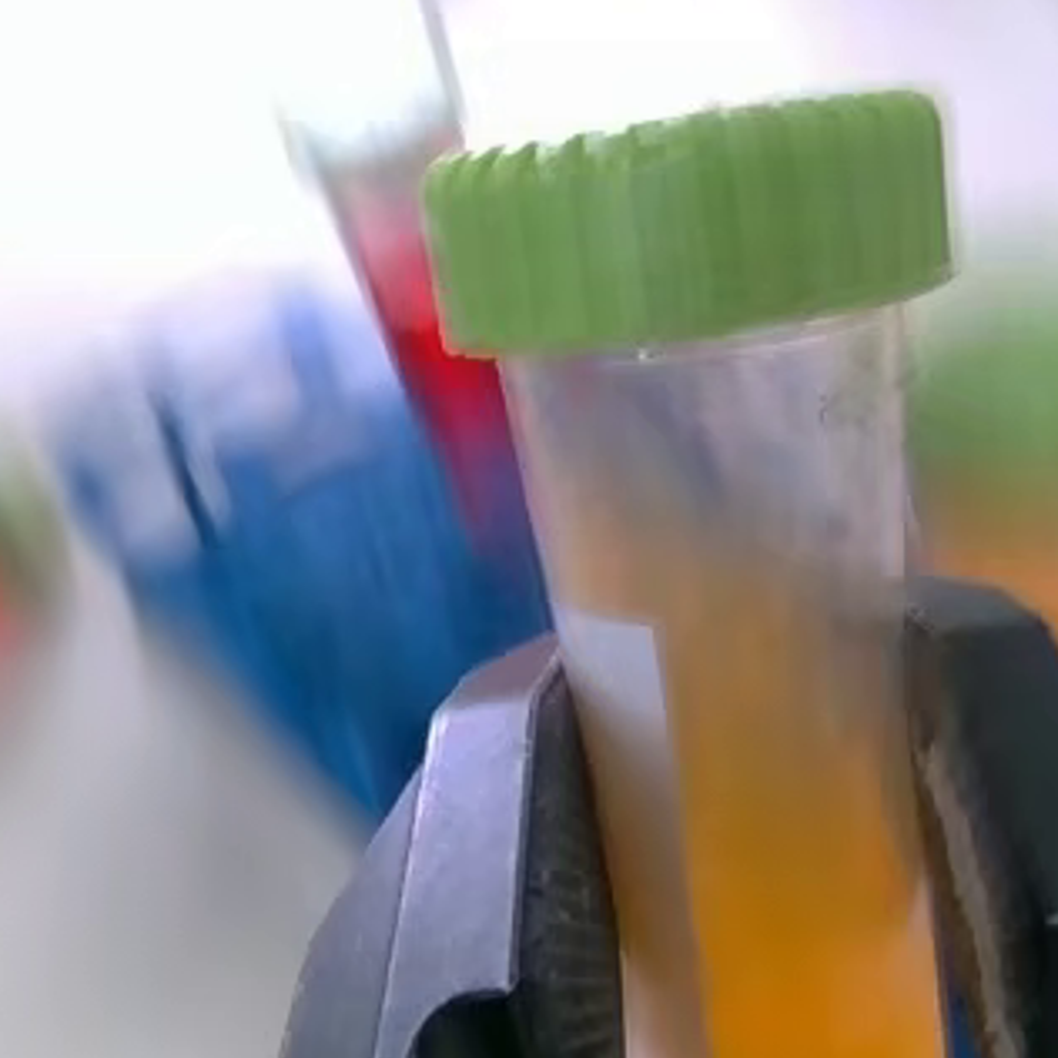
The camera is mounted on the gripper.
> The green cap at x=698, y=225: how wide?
11 millimetres
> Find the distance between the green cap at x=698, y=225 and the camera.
70 millimetres
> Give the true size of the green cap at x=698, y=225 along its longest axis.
30 millimetres
